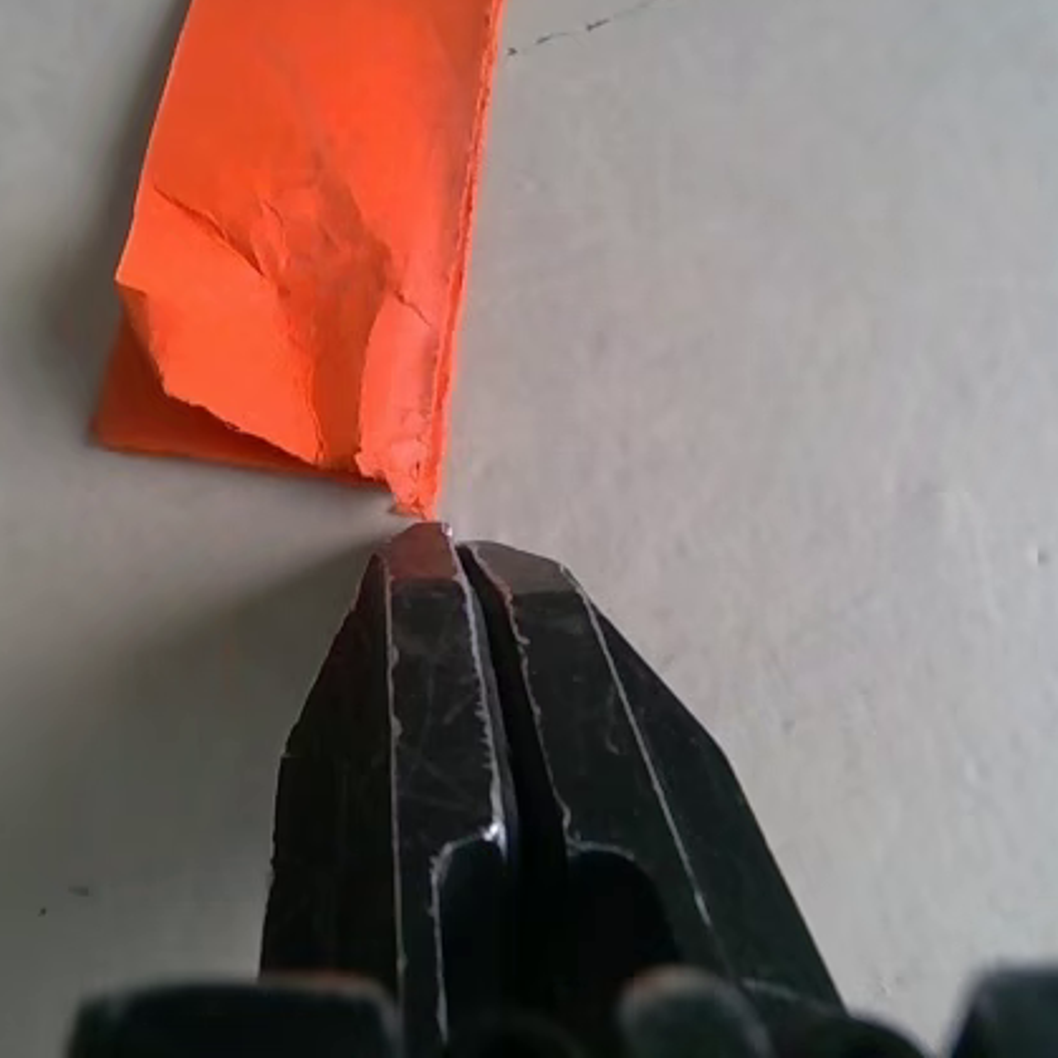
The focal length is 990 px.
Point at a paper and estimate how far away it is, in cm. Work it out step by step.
Location: (299, 243)
Opposite edges: (153, 139), (476, 181)
Span in the image = √((476 − 153)² + (181 − 139)²) = 326 px
True span ≈ 3.7 cm
Depth = focal length × true span / span in the image = 990 × 3.7 / 326 = 11.2 cm
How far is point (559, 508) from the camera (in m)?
0.107
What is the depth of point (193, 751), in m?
0.098
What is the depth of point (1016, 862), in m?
0.101
